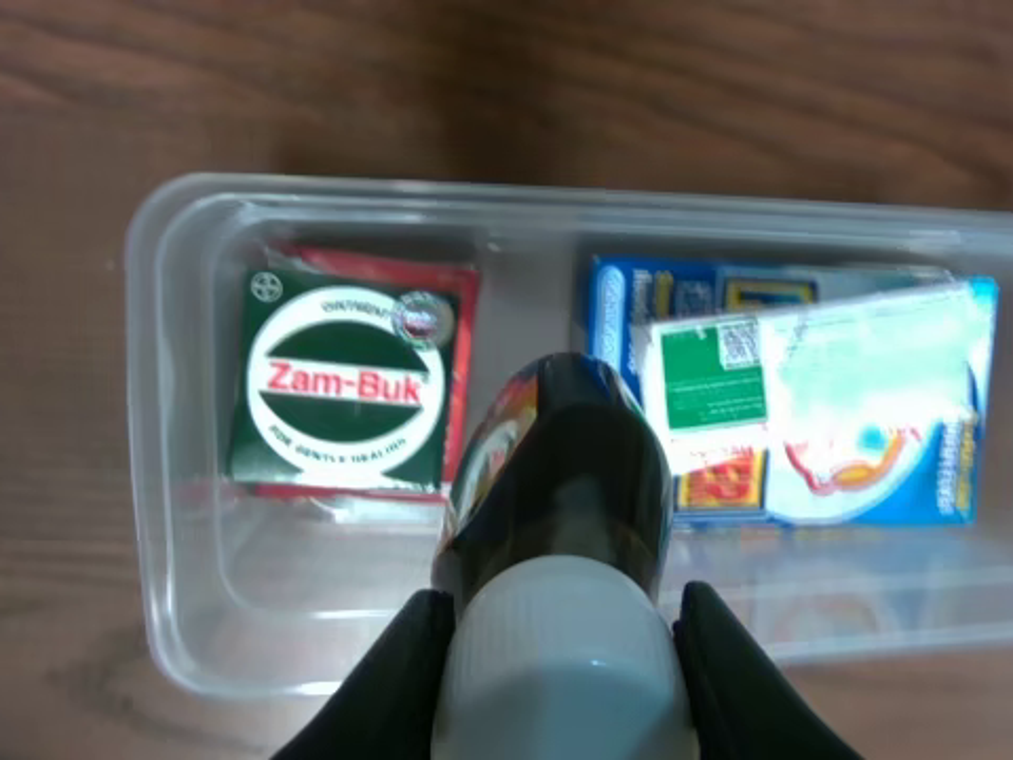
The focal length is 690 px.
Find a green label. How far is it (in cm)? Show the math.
Pixel: (710, 355)
Edges: (707, 327), (717, 424)
Apparent size = √((717 - 707)² + (424 - 327)²) = 98 px
Real size ≈ 3.3 cm
Depth = focal length · real size / apparent size = 690 · 3.3 / 98 = 23.2 cm
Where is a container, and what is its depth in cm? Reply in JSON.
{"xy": [281, 579], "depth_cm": 27.1}
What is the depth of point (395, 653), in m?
0.074
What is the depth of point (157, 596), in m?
0.172
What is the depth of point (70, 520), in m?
0.254
